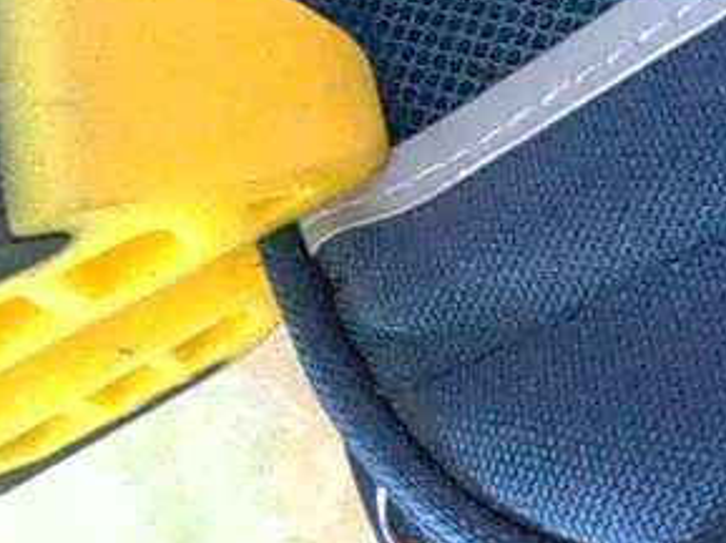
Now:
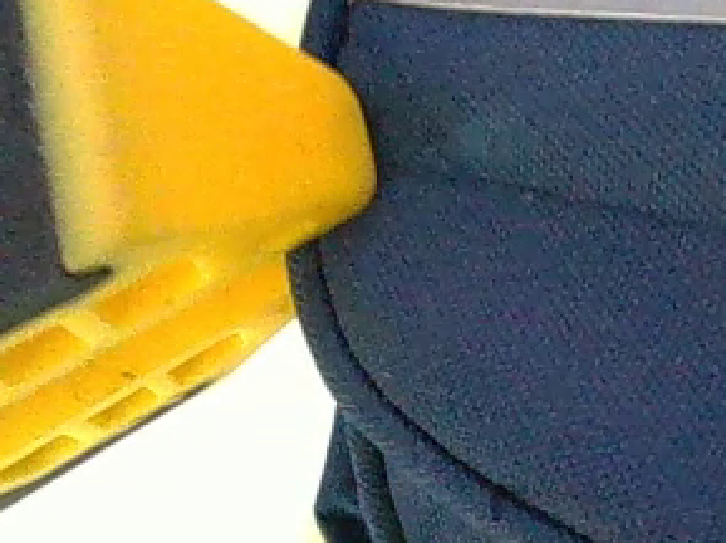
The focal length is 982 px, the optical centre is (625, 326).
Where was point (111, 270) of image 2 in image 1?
moved
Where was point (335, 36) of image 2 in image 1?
moved
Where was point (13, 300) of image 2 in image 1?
moved
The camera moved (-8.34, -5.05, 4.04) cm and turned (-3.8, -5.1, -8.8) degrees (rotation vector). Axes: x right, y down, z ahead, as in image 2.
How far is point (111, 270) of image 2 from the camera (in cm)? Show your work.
Match in image 1: it moved, so can't triangulate
Depth by eye ≈ 8.2 cm
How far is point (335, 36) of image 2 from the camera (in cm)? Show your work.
Match in image 1: it moved, so can't triangulate
Depth by eye ≈ 11.6 cm
